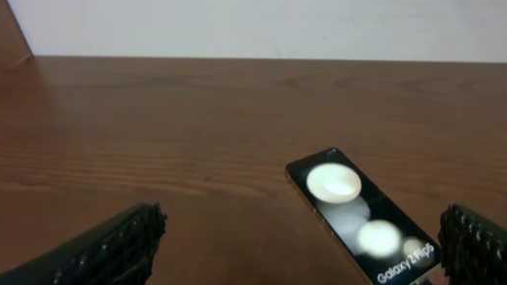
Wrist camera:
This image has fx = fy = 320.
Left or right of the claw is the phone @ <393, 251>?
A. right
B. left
A
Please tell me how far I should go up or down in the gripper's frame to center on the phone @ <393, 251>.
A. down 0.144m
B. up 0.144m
A
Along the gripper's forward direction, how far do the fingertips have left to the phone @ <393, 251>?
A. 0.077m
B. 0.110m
B
